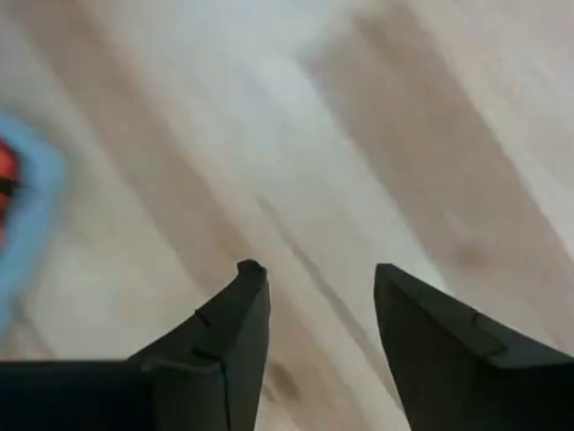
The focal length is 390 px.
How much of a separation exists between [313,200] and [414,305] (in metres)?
0.079

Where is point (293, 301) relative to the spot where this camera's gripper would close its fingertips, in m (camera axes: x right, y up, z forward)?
(-0.010, -0.016, 0.052)

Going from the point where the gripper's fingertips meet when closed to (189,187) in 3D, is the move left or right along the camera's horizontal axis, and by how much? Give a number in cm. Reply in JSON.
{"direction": "left", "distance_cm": 5.2}

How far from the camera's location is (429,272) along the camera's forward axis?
150mm

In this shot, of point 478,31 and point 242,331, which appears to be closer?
point 242,331

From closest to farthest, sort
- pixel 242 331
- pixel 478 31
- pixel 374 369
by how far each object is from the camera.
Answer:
pixel 242 331 → pixel 478 31 → pixel 374 369

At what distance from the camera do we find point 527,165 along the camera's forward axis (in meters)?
0.139

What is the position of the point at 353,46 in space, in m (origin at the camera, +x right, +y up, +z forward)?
(0.024, 0.062, 0.142)

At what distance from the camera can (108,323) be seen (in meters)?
0.176

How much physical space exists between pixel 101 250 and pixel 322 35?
12.8cm

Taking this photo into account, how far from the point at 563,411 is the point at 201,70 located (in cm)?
14.9

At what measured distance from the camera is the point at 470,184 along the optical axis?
14.3cm

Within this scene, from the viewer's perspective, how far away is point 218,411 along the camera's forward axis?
55 millimetres

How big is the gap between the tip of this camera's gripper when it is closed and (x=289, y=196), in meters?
0.054

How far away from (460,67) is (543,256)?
0.076 meters

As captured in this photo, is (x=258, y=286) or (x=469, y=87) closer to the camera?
(x=258, y=286)

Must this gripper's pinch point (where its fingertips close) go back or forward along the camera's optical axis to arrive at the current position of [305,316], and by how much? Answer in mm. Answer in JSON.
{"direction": "forward", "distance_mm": 52}

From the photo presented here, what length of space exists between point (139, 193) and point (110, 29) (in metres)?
0.066

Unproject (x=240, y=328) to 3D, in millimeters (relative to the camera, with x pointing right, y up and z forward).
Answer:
(-8, -20, 68)

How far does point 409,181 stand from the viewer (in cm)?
14.6

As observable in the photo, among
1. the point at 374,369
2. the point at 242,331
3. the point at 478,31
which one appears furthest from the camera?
the point at 374,369

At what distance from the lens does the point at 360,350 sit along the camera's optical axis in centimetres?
15.9

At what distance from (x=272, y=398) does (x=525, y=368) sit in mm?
134

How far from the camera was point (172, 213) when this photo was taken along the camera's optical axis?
16.3cm

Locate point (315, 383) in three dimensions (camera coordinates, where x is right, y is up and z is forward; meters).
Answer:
(0.012, -0.071, 0.164)

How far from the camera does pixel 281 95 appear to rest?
0.149 m
